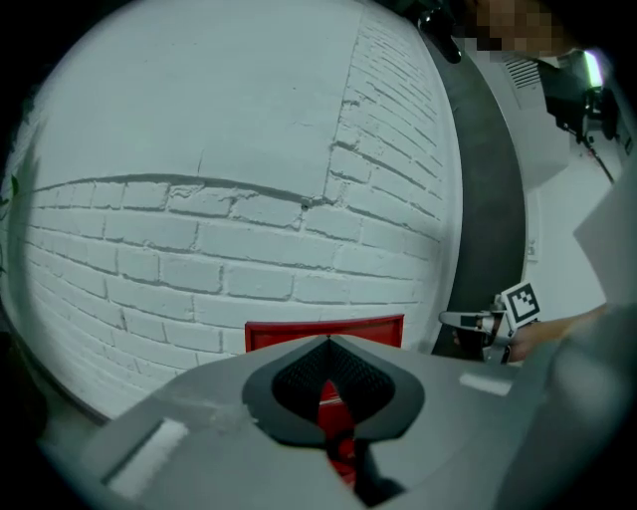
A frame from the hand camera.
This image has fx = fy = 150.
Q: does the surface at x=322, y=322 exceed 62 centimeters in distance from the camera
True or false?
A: false
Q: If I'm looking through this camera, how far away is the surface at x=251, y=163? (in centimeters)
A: 21.3 centimeters
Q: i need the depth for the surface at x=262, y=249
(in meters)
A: 0.238 meters
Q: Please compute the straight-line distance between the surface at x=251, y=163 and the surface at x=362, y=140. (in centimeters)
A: 23.3 centimeters
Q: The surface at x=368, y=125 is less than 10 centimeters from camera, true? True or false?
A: false
